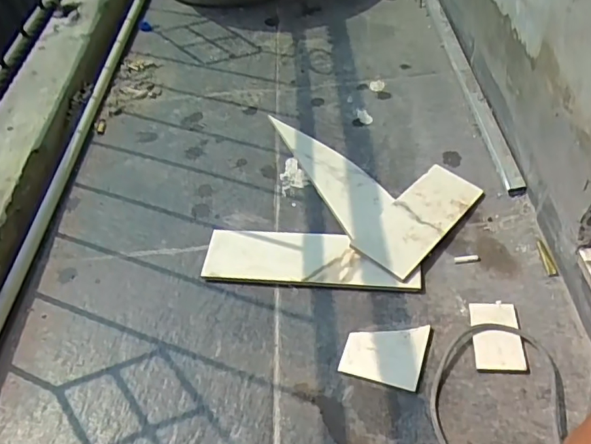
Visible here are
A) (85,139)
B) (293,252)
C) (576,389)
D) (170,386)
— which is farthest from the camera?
(85,139)

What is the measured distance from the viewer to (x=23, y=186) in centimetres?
84.5

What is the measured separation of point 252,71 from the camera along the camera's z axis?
106.7 centimetres

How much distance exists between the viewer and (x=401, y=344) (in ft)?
2.014

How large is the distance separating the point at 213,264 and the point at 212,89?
47.2 cm

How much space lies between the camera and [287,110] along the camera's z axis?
96.0cm

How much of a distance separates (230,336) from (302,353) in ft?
0.320

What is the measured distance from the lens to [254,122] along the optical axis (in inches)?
37.76

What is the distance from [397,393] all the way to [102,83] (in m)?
0.866

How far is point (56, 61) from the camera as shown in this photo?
108.5 centimetres

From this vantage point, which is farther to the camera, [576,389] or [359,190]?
[359,190]

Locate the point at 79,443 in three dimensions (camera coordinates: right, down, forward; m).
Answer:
(-0.245, 0.252, 0.592)

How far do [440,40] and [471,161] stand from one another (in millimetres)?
339

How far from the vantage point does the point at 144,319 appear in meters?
0.687

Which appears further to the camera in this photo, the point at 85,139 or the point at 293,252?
the point at 85,139

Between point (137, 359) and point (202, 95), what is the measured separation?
1.895ft

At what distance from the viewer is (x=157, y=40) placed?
1.220 m

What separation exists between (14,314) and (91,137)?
1.241 ft

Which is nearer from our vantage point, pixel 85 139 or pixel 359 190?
pixel 359 190

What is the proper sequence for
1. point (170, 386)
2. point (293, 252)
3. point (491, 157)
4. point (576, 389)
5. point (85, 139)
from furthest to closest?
point (85, 139) > point (491, 157) > point (293, 252) > point (170, 386) > point (576, 389)

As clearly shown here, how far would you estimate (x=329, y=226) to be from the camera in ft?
2.458

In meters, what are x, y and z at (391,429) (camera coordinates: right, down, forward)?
(0.108, 0.231, 0.555)

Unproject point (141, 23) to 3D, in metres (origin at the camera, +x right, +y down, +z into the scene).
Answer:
(-0.387, -0.502, 1.303)
